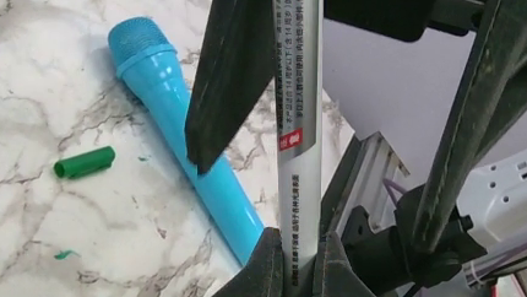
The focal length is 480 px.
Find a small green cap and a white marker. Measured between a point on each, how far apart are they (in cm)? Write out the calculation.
Small green cap: pixel (83, 163), depth ≈ 31.1 cm
White marker: pixel (295, 66), depth ≈ 9.8 cm
Difference across the image ≈ 15.2 cm
Depth difference = 31.1 - 9.8 = 21.3 cm
Straight-line distance = sqrt(difference across the image^2 + depth difference^2) = sqrt(15.2^2 + 21.3^2) = 26.2 cm
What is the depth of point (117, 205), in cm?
32.9
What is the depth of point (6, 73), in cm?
30.6
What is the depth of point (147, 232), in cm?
33.9
